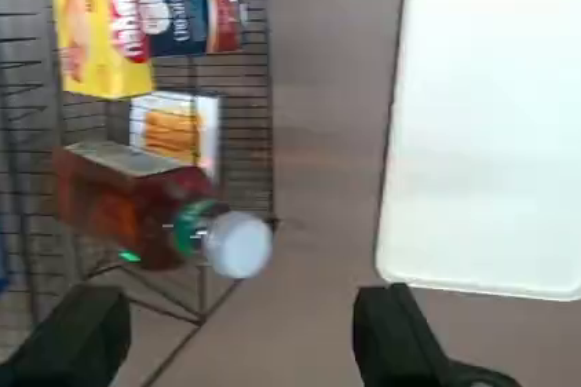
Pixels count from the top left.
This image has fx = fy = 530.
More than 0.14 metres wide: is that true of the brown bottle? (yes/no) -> No
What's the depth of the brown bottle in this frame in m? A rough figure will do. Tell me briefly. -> From where the picture was taken, the brown bottle is about 0.36 metres away.
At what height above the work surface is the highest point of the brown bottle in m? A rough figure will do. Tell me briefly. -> The top of the brown bottle is 0.33 metres above the work surface.
